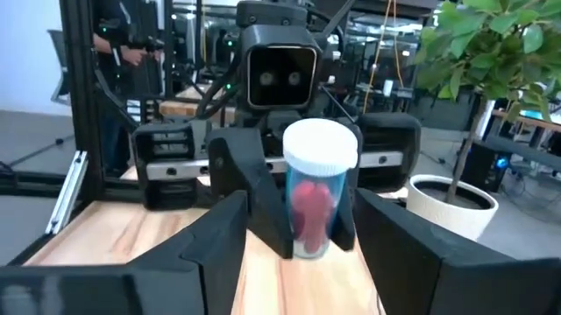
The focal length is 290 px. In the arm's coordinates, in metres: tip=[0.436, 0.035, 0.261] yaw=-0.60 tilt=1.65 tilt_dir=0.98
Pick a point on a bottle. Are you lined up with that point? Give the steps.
Bottle: pixel (317, 197)
Going straight down, the gripper lands at: (305, 203)
Gap right in the picture ~ 0.003 m
Gap up in the picture ~ -0.003 m
Picture right, in the arm's axes = (cos(yaw), sin(yaw)) = (cos(-0.60), sin(-0.60)) = (0.825, -0.565)
Picture up, in the arm's axes = (-sin(yaw), cos(yaw)) = (0.565, 0.825)
Move = gap right * picture right + gap up * picture up = 0.003 * (0.825, -0.565) + (-0.003) * (0.565, 0.825) = (0.001, -0.004) m
New position = tip + move = (0.436, 0.035) + (0.001, -0.004) = (0.437, 0.031) m
Distance to move = sqrt(0.001**2 + (-0.004)**2) = 0.004 m
Lined up (within 0.02 m)? 0.004 < 0.02, so yes
